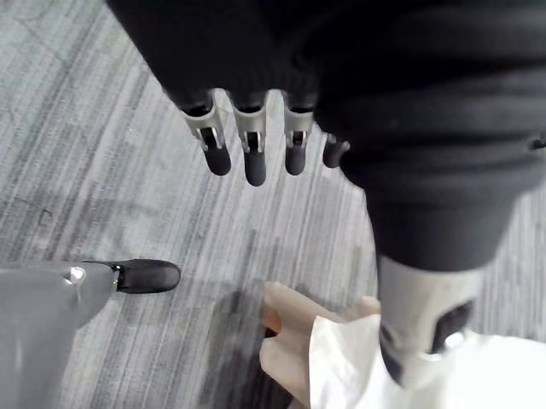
> Depth-wise, the spot at (92, 342) or the spot at (459, 296): which comes first?
The spot at (459, 296)
> Estimate the camera's range to the spot at (295, 116). A rough figure will do. Say it as you would aloud.
Thirteen centimetres
> How much distance separates the camera from the spot at (82, 395)? A rough figure will do. Say it as you would aloud.
Forty-nine centimetres
